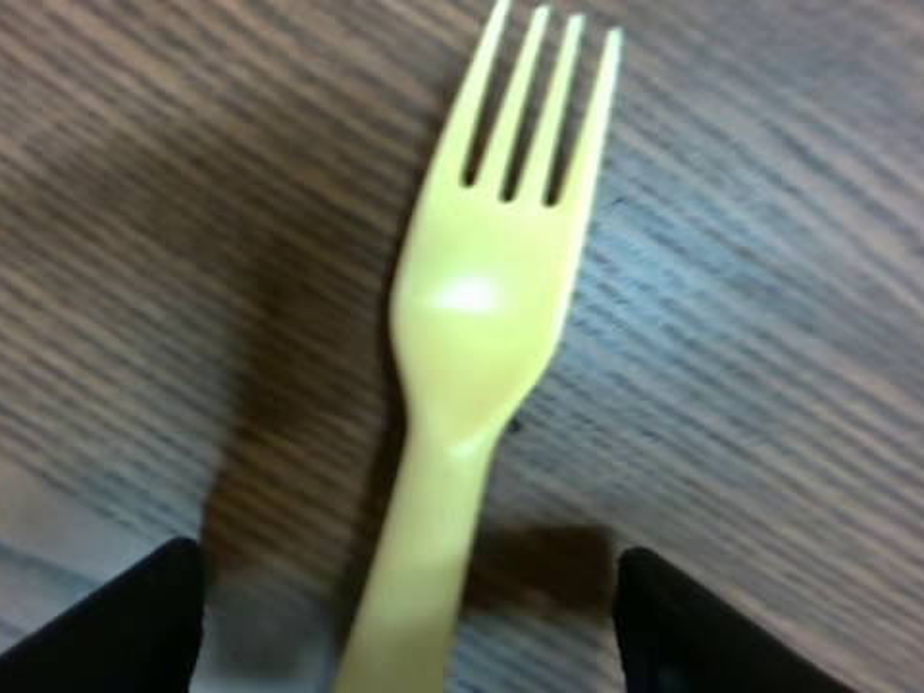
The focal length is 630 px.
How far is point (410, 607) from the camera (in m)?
0.087
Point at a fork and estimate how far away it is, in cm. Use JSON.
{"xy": [491, 253], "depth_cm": 9.2}
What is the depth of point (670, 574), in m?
0.082
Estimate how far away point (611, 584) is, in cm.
10.2
